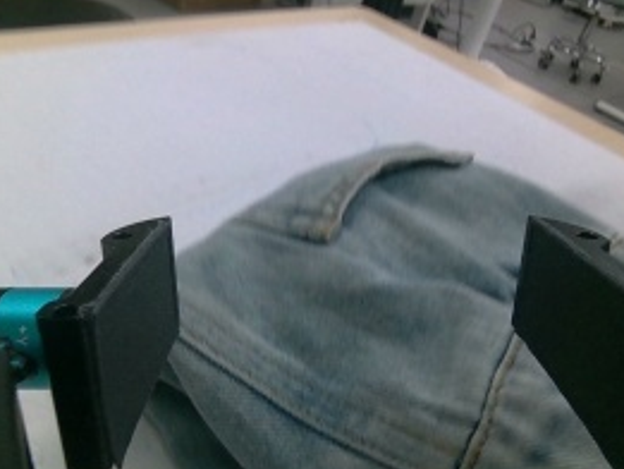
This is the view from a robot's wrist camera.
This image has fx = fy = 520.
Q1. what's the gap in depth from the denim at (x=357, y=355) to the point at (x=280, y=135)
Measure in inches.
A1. Roughly 7.8 inches

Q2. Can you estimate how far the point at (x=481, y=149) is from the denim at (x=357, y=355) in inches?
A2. Roughly 11.6 inches

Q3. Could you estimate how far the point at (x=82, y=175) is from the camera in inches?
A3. Roughly 10.4 inches

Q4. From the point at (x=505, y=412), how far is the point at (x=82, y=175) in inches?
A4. Roughly 8.9 inches

